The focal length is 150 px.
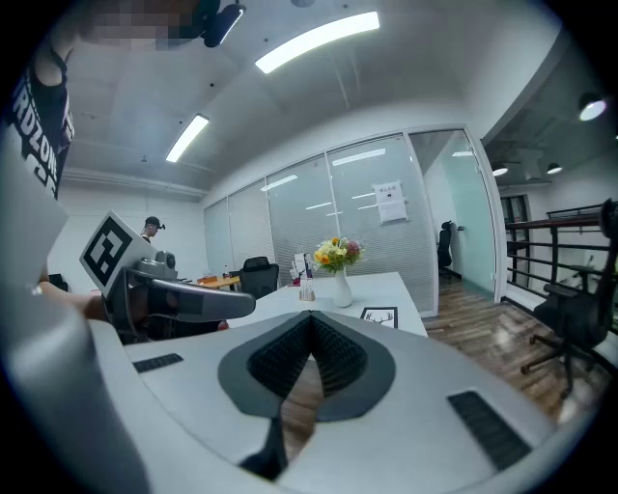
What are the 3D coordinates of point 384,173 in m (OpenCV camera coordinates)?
(0.917, -0.874, 1.595)

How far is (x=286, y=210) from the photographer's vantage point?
218.9cm

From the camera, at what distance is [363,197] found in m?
1.726

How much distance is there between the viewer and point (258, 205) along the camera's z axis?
2.428 metres

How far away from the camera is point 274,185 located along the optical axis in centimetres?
226.8

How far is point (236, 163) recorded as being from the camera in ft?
8.825

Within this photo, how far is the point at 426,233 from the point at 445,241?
57.68 inches

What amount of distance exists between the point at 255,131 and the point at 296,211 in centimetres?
203.3

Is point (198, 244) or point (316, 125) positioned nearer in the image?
point (316, 125)

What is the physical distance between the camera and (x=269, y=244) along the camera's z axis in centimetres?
234.5

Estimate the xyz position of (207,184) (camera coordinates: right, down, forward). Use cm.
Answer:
(-273.7, -154.7, 320.8)

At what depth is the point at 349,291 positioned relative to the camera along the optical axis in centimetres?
72.1

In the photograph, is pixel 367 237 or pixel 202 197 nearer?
pixel 367 237

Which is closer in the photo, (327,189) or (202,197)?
(327,189)

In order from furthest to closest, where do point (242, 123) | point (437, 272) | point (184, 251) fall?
point (184, 251), point (242, 123), point (437, 272)

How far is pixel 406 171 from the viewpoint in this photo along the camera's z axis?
1.486m

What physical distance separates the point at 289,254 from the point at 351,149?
1.764 meters

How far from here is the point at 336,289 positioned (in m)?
0.732

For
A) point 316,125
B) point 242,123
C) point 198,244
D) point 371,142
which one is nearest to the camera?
point 371,142

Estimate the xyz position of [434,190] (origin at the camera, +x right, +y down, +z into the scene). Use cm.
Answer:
(249.9, -107.5, 234.2)

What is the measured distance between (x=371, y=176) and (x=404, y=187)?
0.429 meters

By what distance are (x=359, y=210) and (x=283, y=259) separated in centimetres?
133.0

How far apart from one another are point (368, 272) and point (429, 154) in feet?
7.127
